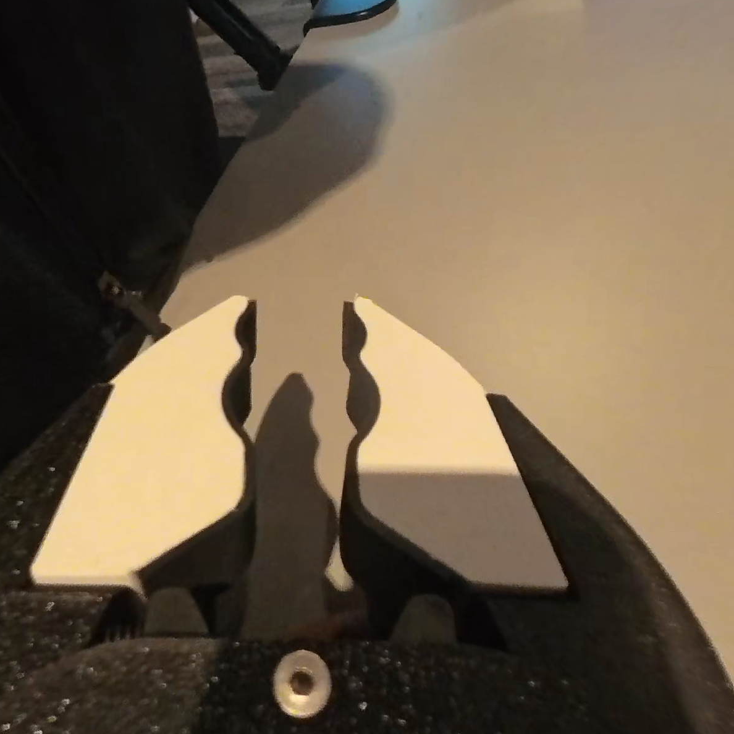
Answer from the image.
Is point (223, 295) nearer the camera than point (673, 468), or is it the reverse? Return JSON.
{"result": "point (673, 468)"}
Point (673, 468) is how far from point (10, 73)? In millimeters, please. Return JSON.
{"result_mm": 259}
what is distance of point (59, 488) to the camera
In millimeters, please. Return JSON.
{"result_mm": 68}
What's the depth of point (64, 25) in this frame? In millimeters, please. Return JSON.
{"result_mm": 170}
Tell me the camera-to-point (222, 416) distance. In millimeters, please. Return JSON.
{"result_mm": 83}
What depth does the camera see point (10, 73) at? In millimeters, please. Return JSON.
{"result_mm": 156}
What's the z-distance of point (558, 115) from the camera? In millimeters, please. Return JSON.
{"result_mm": 273}
